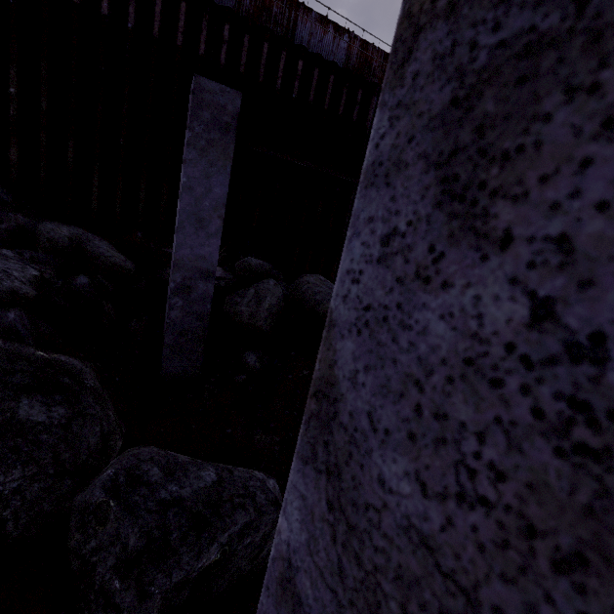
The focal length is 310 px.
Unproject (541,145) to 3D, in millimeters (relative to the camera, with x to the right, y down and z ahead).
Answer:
(163, -112, 217)

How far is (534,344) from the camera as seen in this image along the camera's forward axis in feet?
0.69

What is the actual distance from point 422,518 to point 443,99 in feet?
1.27

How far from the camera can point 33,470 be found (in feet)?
8.22

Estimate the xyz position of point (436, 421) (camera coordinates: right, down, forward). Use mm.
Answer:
(113, 100, 273)

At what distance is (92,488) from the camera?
2.38 metres

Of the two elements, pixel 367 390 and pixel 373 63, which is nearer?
pixel 367 390

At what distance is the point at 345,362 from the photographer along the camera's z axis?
1.33ft

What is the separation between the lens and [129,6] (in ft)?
22.4

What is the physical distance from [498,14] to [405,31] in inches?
5.3

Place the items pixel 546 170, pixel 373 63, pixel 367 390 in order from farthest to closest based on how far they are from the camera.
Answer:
1. pixel 373 63
2. pixel 367 390
3. pixel 546 170

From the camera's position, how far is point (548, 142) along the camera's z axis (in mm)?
214

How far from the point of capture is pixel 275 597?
1.72ft

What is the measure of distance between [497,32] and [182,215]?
4.57 metres

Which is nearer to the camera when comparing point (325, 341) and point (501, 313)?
point (501, 313)

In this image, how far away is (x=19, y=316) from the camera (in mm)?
3795

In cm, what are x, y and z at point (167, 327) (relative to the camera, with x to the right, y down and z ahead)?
(-208, 31, 465)

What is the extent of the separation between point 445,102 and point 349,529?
467 millimetres

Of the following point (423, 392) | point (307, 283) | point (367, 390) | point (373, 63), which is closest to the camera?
point (423, 392)

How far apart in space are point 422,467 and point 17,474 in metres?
3.36

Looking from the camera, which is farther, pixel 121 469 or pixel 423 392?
pixel 121 469

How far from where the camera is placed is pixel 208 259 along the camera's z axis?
15.1 feet

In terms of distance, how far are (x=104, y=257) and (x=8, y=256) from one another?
1370 mm
